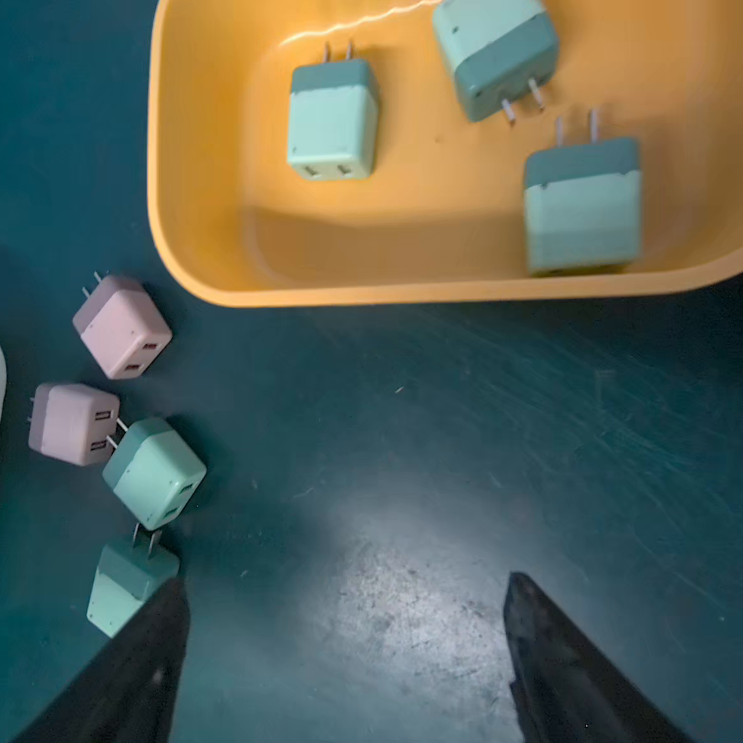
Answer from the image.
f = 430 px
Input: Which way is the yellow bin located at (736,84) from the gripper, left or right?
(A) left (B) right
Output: B
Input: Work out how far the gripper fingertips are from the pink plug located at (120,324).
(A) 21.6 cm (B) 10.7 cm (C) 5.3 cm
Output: A
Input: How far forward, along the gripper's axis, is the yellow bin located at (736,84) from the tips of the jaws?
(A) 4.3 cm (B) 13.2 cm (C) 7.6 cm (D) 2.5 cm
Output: B
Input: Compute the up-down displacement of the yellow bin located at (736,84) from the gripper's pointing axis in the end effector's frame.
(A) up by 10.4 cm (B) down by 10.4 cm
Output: A
